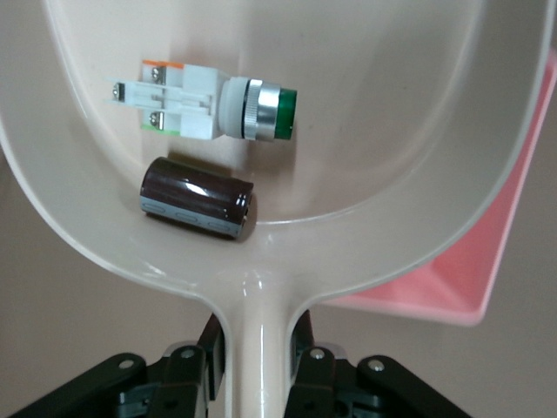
At what distance from the camera does point (525, 124) appear, in mm? A rough figure will do. Number only.
146
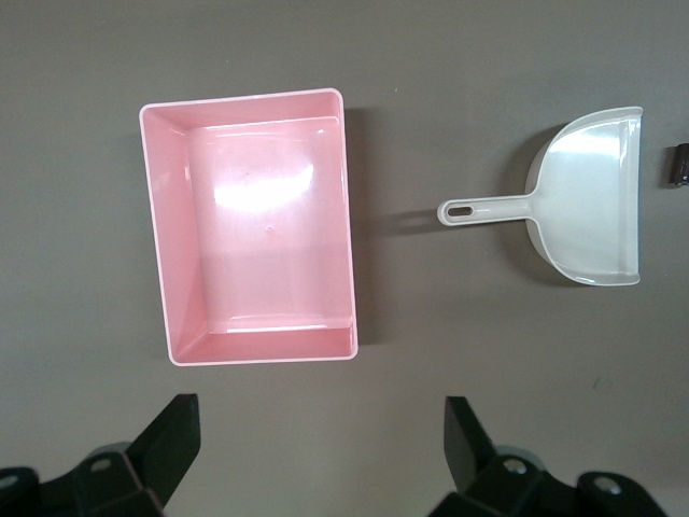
At what distance from the camera does point (502, 182) appear, in mm? A rough figure will do. Number only.
573
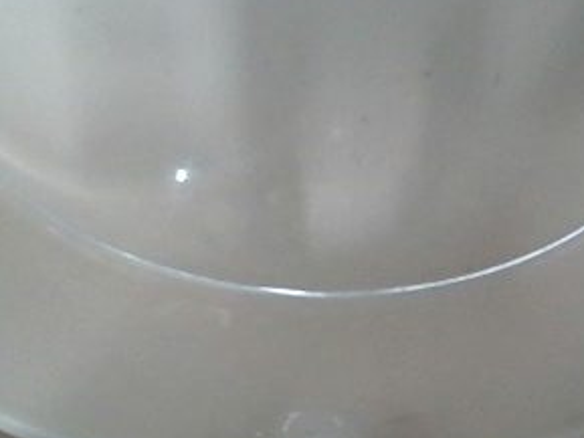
At what distance from the camera does point (336, 400) appear, in mm? A rough figure will do. Number only.
154
